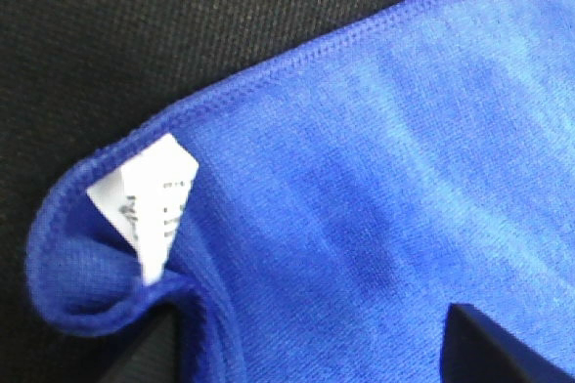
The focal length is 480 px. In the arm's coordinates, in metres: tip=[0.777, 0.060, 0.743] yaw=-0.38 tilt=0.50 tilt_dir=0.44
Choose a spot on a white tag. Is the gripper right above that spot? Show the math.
White tag: at (148, 209)
Spot straight below the gripper: (294, 328)
Error right in the image: about -0.039 m
Error up in the image: about 0.032 m
Image right, in the arm's axes = (cos(yaw), sin(yaw)) = (cos(-0.38), sin(-0.38)) = (0.929, -0.371)
Image up, in the arm's axes = (-sin(yaw), cos(yaw)) = (0.371, 0.929)
Move = error right * image right + error up * image up = -0.039 * (0.929, -0.371) + 0.032 * (0.371, 0.929) = (-0.024, 0.044) m
Target = tip + move = (0.777, 0.060) + (-0.024, 0.044) = (0.753, 0.104) m
Length of the move = sqrt((-0.024)^2 + 0.044^2) = 0.050 m
Lined up (within 0.02 m)? 0.050 >= 0.02, so no
